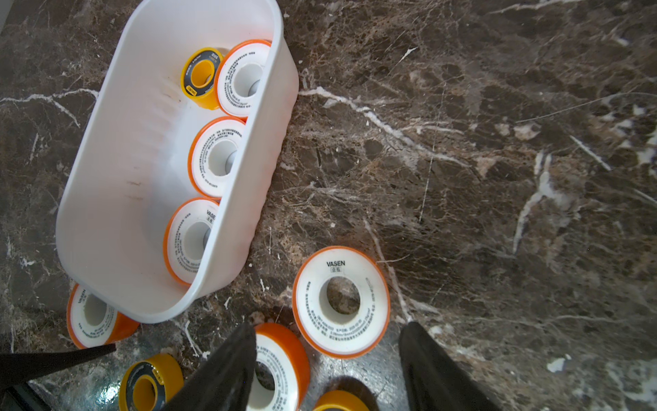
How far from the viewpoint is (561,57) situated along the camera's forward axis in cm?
17.0

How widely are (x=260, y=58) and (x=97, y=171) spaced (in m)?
0.177

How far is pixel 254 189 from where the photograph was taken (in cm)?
18.1

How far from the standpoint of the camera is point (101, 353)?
19.1cm

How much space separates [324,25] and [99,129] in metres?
0.226

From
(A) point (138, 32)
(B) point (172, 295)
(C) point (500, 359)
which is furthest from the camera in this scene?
(A) point (138, 32)

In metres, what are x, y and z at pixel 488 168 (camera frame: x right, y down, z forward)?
(0.121, -0.025, 0.173)

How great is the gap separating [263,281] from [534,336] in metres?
0.203

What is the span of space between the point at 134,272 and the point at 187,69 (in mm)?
194

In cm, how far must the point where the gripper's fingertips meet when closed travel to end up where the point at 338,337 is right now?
7.8

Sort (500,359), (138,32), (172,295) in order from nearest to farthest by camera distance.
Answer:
1. (500,359)
2. (172,295)
3. (138,32)

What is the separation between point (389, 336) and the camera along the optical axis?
0.576ft

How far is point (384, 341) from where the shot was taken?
176 millimetres

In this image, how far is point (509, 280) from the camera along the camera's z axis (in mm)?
160

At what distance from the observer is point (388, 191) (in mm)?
190

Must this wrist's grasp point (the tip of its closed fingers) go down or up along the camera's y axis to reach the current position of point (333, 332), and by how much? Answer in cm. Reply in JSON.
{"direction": "down", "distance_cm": 3.4}

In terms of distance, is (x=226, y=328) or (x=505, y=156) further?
(x=226, y=328)

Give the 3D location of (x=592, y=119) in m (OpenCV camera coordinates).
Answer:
(0.185, -0.055, 0.160)

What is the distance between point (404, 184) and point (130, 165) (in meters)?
0.264

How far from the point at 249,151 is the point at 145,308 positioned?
12.8 centimetres

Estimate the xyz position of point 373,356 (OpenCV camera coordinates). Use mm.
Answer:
(35, 109, 177)

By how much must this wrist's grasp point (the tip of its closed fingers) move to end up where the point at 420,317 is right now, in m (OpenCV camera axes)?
(0.069, 0.028, 0.077)

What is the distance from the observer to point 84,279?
0.581 feet

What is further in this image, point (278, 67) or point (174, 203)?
point (174, 203)

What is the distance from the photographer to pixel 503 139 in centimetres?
17.3

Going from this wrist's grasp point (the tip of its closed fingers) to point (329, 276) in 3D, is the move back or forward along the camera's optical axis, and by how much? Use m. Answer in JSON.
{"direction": "forward", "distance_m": 0.076}

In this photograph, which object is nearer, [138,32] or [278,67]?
[278,67]
